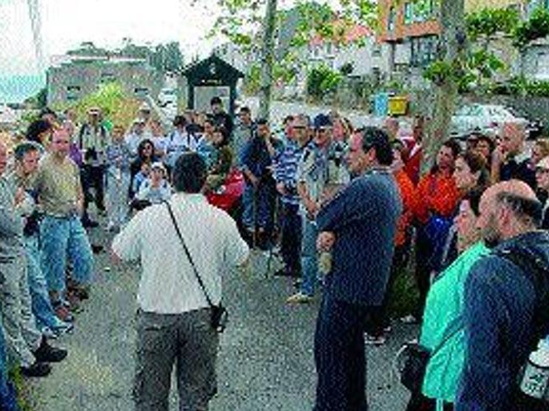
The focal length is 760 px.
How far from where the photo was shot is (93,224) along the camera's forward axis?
12045 mm

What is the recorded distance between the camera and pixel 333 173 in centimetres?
810

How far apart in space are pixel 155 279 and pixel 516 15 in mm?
6731

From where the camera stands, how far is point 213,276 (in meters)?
4.44

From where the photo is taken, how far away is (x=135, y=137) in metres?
12.2

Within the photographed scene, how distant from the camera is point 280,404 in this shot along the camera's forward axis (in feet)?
18.7

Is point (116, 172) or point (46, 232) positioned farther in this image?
point (116, 172)

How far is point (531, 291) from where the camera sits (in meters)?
2.86

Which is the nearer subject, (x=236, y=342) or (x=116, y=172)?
(x=236, y=342)

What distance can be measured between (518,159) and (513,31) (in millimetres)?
2884

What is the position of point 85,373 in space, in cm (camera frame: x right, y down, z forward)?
(-153, 136, 612)

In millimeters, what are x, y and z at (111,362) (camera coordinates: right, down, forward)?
(-1375, 1323, 6385)

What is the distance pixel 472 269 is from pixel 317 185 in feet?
17.0

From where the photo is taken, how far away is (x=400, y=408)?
578cm

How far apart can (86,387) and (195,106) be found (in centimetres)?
1283

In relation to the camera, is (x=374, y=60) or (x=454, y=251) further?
(x=374, y=60)

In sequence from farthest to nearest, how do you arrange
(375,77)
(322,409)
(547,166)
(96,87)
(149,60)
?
(149,60) → (375,77) → (96,87) → (547,166) → (322,409)

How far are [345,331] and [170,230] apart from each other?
137 cm

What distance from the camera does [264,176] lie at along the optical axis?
10809mm

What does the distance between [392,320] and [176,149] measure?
541 centimetres

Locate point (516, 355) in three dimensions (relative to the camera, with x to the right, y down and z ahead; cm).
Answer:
(91, 57, 291)

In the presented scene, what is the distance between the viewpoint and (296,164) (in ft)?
29.9

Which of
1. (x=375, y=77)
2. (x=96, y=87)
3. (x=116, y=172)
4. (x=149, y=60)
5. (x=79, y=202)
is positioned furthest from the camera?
(x=149, y=60)
